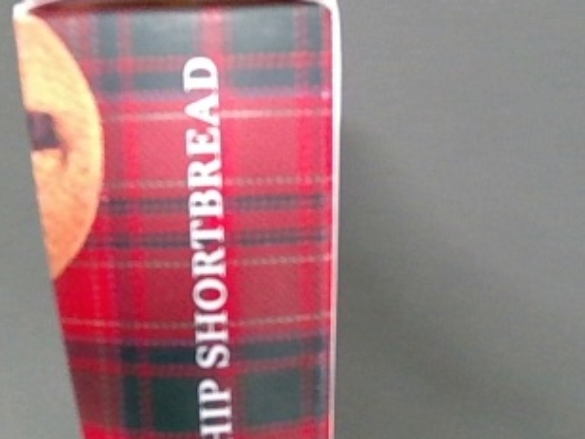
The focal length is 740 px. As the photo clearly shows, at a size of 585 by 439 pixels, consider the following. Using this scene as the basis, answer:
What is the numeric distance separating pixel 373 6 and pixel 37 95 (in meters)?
0.147

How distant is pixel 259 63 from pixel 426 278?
16.0cm

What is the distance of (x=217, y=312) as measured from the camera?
0.091 meters

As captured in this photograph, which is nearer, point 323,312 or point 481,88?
point 323,312

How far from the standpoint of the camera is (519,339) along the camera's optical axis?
23.5 cm

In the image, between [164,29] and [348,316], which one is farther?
[348,316]

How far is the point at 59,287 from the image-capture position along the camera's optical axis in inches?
3.62

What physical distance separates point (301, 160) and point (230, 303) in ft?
0.064

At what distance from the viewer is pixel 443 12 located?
212 mm

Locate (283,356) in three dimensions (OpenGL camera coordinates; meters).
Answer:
(-0.001, -0.018, -0.095)

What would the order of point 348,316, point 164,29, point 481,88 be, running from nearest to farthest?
point 164,29
point 481,88
point 348,316

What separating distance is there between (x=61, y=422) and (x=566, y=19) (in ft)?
0.688

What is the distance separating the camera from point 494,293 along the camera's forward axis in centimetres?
23.2

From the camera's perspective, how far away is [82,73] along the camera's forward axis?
8.2cm

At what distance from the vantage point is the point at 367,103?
220mm

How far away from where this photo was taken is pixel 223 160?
3.39 inches

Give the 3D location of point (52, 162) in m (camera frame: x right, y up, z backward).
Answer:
(-0.028, 0.007, -0.086)

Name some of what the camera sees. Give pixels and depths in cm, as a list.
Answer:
- box (200, 293): 9.0 cm
